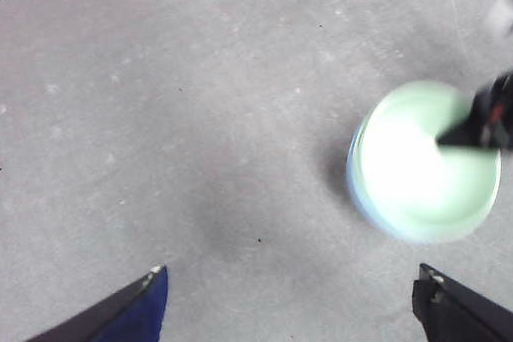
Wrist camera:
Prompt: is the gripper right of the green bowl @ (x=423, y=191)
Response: no

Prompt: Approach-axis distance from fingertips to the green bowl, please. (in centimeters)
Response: Looks like 29.9 centimeters.

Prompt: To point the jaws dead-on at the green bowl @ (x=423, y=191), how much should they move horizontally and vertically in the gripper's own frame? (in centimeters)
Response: Move the gripper 12.8 centimeters to the right and 8.5 centimeters down.

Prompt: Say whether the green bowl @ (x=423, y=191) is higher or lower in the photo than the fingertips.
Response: In the photo, the green bowl @ (x=423, y=191) appears higher than the fingertips.

